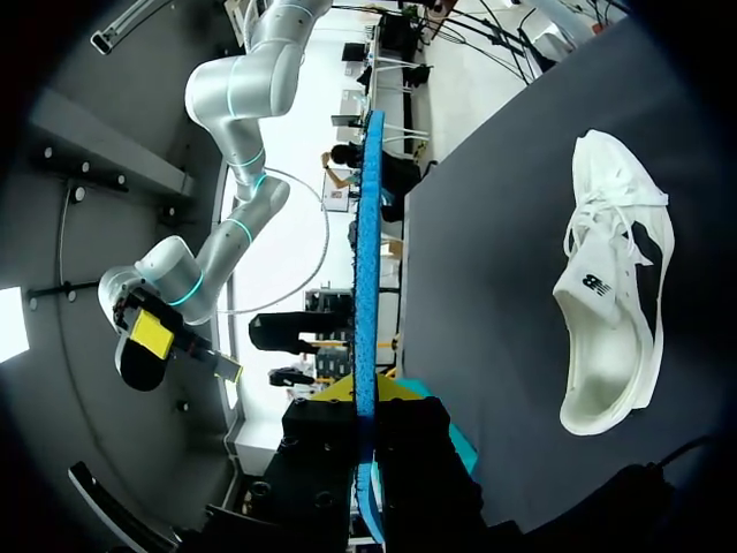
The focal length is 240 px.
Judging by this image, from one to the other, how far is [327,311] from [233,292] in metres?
1.547

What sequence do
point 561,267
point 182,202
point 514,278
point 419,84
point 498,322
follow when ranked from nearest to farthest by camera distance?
point 561,267 → point 514,278 → point 498,322 → point 182,202 → point 419,84

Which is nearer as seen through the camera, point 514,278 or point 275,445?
point 514,278

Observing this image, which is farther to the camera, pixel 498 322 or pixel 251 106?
pixel 498 322

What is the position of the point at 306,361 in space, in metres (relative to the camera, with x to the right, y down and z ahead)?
(-0.846, 1.118, 3.261)

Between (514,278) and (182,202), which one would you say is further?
(182,202)

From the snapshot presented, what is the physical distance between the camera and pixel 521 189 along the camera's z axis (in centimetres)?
31.9

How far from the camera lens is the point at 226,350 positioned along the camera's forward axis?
2.782 metres

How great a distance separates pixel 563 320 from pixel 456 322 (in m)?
0.312

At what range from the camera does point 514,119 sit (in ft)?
0.976

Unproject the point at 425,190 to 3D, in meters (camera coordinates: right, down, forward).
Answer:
(0.199, -0.310, 0.765)

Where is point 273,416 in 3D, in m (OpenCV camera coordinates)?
(-1.525, 2.199, 3.349)

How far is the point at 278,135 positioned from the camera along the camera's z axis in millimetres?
3014

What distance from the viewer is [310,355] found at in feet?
10.631

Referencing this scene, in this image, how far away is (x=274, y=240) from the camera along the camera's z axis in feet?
10.298

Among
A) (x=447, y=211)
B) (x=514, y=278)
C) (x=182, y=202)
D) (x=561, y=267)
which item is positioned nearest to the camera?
(x=561, y=267)

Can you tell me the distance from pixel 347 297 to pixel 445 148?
201.0cm

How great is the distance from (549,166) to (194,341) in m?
0.524

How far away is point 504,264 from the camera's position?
1.228ft

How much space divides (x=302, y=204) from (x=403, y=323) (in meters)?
2.700

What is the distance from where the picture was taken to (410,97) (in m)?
3.184

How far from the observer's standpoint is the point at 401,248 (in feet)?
8.773

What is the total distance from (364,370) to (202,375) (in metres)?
3.767
